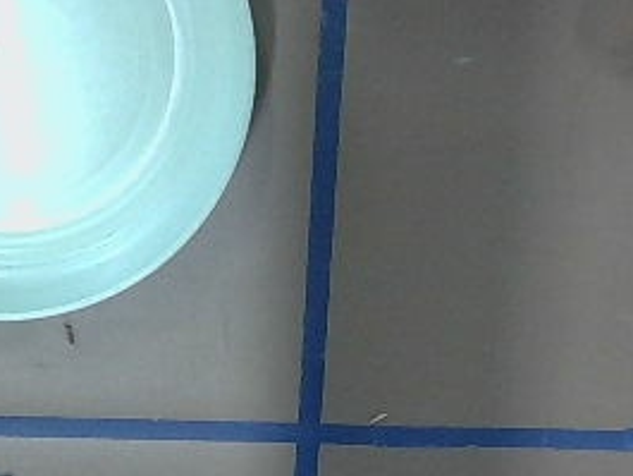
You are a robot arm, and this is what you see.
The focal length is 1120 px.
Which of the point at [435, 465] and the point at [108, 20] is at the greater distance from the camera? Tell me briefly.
Probably the point at [435, 465].

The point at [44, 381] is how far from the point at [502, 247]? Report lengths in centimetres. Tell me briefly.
They're about 19.8 centimeters apart.

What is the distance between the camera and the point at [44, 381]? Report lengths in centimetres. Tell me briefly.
Estimated at 46.6 centimeters.

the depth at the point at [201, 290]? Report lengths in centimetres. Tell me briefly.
Looks like 45.5 centimeters.

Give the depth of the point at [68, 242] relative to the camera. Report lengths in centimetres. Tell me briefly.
Maybe 43.1 centimeters.

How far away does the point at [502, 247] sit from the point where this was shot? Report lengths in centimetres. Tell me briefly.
The depth is 45.6 centimeters.

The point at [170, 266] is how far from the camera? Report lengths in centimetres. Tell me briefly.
45.1 centimeters or so.

